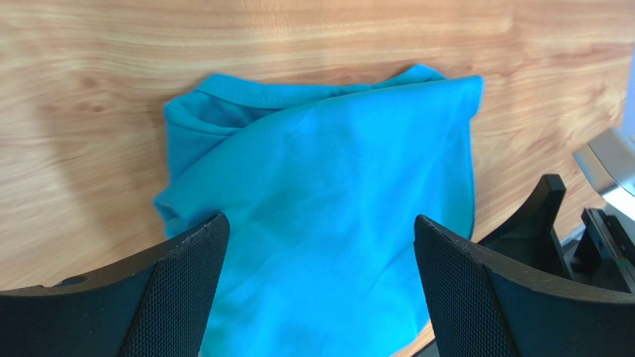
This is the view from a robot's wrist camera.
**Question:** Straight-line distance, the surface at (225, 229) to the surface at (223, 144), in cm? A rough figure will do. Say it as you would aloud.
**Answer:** Four centimetres

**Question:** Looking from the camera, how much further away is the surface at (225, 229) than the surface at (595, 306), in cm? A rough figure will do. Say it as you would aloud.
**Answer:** Nine centimetres

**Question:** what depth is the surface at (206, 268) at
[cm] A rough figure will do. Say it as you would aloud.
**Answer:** Twelve centimetres

